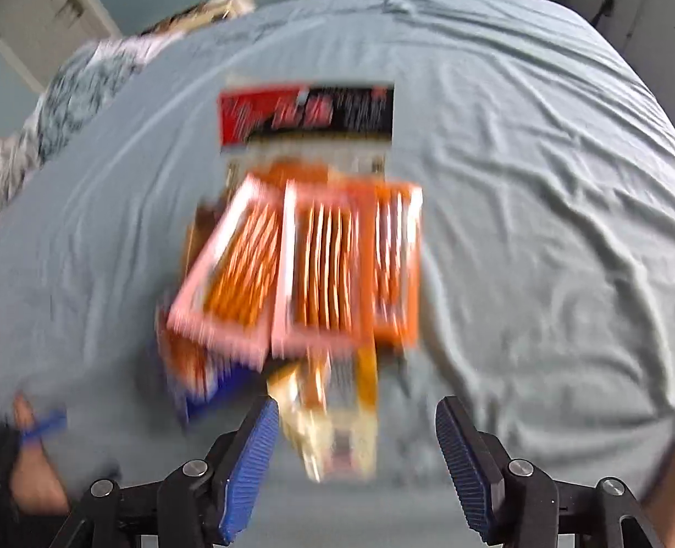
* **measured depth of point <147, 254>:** 0.382m
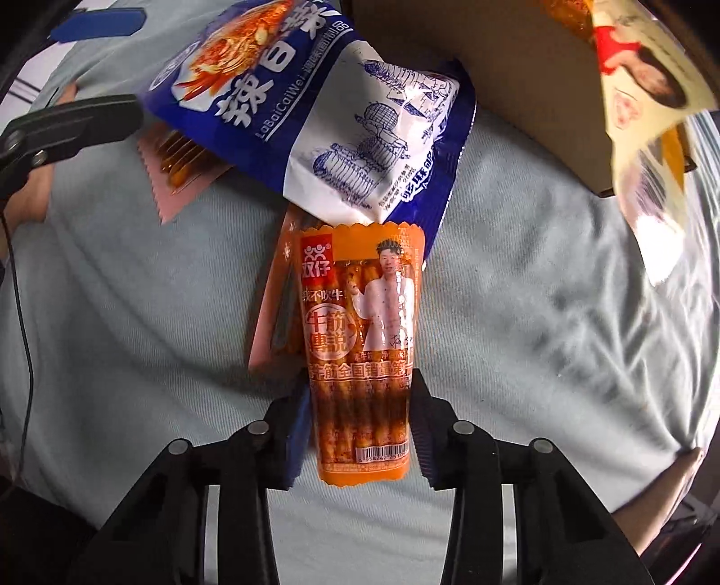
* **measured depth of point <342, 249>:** 0.098m
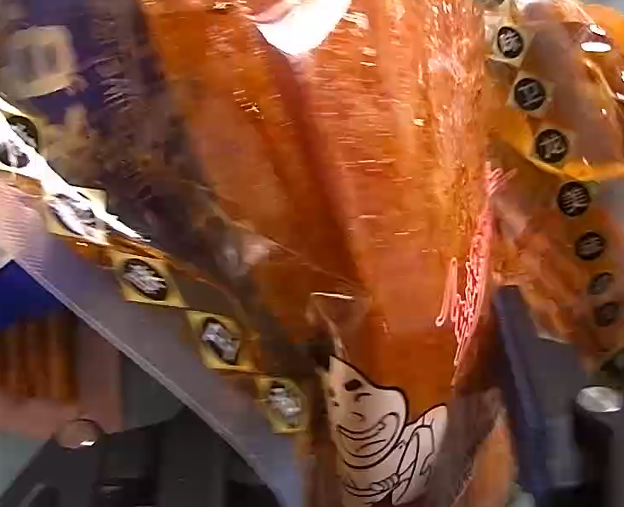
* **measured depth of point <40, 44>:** 0.079m
